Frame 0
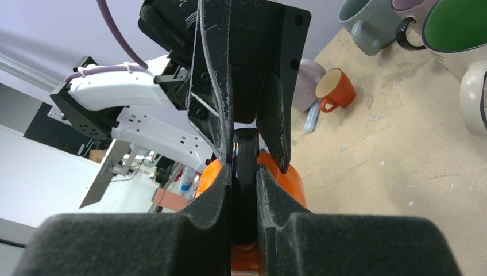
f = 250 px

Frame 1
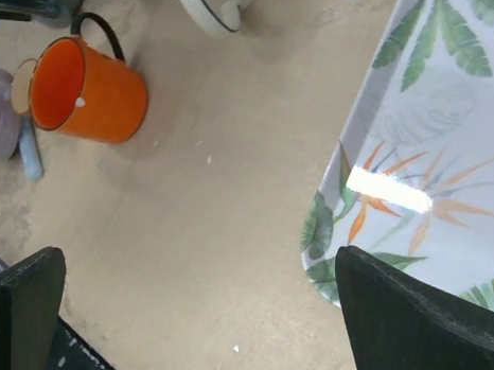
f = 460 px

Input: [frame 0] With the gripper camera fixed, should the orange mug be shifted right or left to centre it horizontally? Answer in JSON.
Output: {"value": "left"}
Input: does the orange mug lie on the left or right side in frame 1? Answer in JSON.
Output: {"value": "left"}
